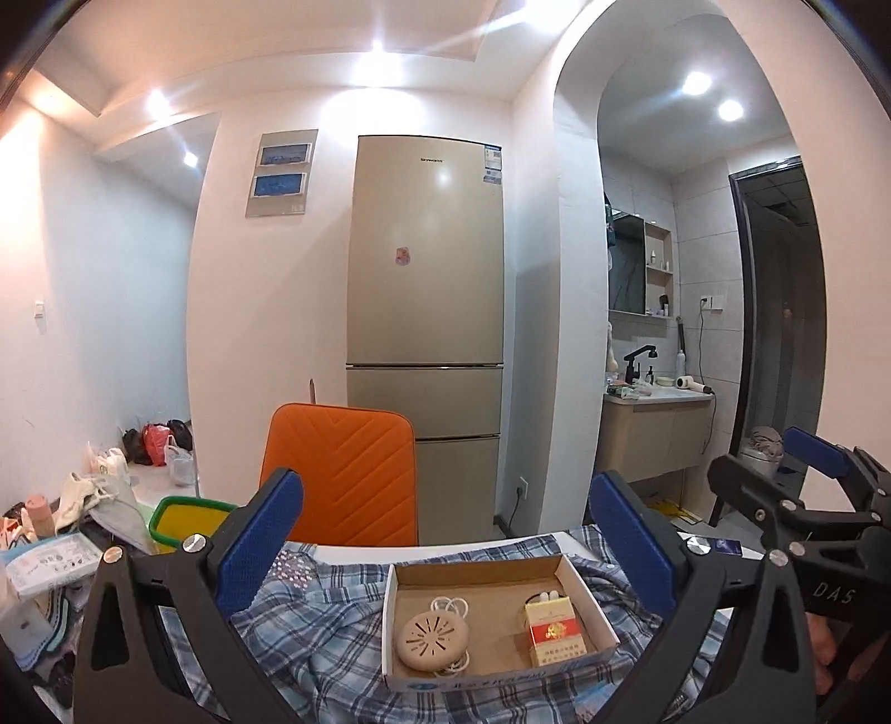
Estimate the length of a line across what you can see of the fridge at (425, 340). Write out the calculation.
Actual size ≈ 50.9 cm
Opposite edges: (347, 340), (503, 341)
Size in pixels = sqrt((503 - 347)^2 + (341 - 340)^2) = 156 px
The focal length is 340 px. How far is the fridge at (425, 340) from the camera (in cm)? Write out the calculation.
Depth = focal length * actual size / size in pixels = 340 * 50.9 / 156 = 110.9 cm
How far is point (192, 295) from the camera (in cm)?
135.6
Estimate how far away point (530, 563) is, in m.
0.407
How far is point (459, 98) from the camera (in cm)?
146.7
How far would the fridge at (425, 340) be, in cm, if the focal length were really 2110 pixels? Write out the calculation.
Depth = focal length * actual size / size in pixels = 2110 * 50.9 / 156 = 688.5 cm
